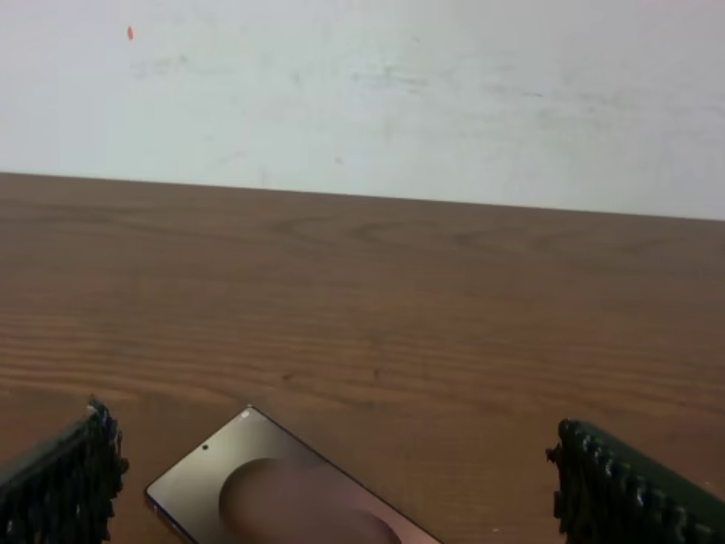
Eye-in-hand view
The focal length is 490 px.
Q1. If you stretched a string from the point at (644, 162) straight to the phone at pixel (274, 491), how long would it be?
A1. Approx. 23.9 in.

Q2. Camera-to-phone at pixel (274, 491) range?
A2. Approx. 10.0 in.

Q3. Roughly how far is the point at (594, 310) from the point at (147, 32) in the actual scene?
A3. Approx. 20.9 in.

